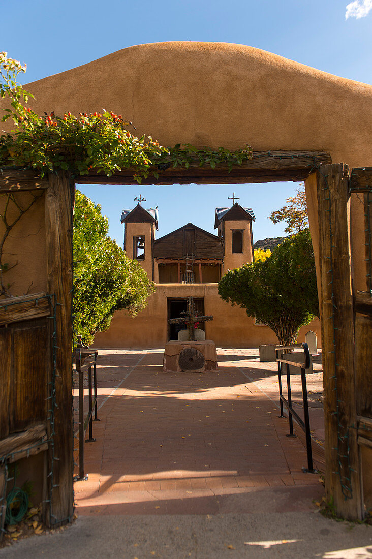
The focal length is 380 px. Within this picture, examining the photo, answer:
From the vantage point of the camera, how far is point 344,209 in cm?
343

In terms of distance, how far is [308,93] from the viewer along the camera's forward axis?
13.1 ft

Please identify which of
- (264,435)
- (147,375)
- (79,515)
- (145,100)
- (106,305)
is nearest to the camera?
(79,515)

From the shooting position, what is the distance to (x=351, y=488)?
3.21m

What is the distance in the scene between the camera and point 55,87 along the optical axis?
397 cm

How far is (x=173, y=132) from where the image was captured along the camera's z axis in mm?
3918

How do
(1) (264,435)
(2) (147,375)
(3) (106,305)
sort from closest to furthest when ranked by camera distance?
(1) (264,435)
(2) (147,375)
(3) (106,305)

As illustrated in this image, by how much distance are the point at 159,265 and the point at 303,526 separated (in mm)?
27249

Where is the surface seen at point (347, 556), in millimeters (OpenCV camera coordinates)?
(1150, 1969, 2725)

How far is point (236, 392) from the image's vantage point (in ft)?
28.6

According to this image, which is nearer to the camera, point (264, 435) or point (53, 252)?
point (53, 252)

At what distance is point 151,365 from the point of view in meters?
13.8

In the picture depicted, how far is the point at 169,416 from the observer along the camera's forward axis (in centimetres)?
655

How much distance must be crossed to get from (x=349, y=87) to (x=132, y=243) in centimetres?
2629

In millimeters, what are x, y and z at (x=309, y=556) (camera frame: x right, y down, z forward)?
(877, 1974, 2730)

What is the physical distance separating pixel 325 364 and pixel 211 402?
4550mm

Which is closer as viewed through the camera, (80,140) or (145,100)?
(80,140)

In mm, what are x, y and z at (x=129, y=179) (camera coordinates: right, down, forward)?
(-586, -1038, 3967)

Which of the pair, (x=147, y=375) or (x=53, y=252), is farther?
(x=147, y=375)

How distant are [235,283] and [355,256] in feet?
38.8

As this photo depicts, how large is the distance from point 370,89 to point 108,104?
275cm

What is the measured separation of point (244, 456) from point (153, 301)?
17.6 metres

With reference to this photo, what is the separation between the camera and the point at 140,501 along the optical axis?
358 centimetres
